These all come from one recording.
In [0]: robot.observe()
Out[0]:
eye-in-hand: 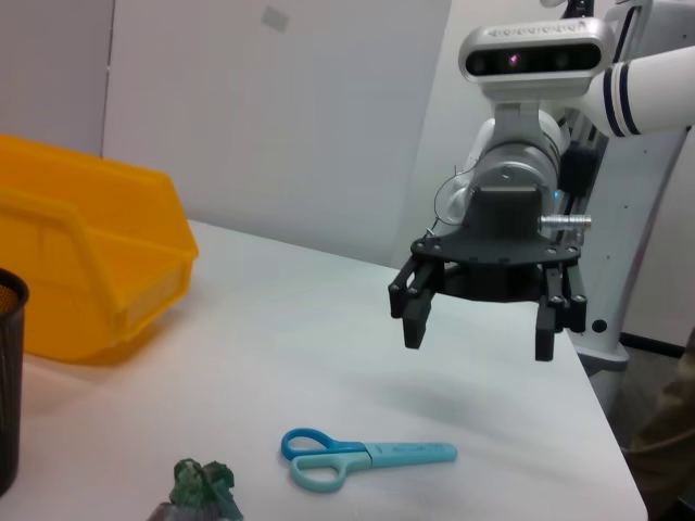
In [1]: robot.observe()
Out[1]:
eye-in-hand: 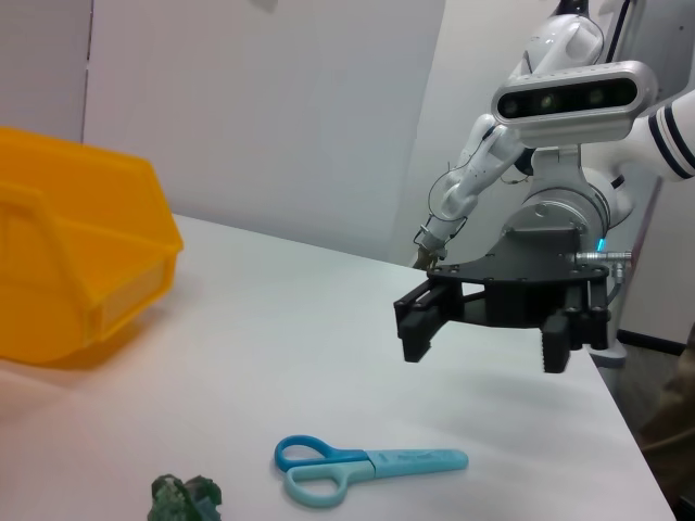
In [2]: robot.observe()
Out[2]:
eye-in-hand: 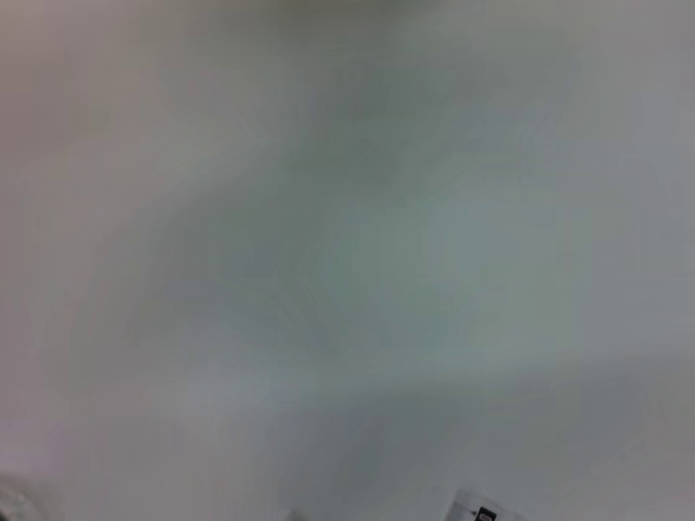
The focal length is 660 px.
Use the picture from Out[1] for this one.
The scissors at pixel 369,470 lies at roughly 37.4 cm from the camera.
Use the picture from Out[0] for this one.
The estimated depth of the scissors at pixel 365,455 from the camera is 41.6 cm.
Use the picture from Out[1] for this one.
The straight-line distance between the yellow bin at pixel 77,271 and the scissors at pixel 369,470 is 20.5 cm.
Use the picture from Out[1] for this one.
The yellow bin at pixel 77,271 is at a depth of 39.0 cm.
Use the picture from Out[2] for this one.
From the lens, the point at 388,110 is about 23.6 cm away.
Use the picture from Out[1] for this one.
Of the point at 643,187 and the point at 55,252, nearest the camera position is the point at 55,252.
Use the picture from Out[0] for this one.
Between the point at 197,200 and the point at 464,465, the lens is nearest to the point at 464,465.
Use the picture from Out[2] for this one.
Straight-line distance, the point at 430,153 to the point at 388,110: 2.2 cm.
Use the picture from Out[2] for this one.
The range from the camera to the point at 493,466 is 21.1 cm.
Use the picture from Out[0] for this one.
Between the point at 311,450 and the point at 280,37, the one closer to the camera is the point at 311,450.
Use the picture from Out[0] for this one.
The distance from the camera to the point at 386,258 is 87.5 cm.
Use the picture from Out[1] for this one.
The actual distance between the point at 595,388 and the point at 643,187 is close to 150.4 cm.
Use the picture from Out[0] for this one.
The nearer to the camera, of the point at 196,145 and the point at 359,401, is the point at 359,401.
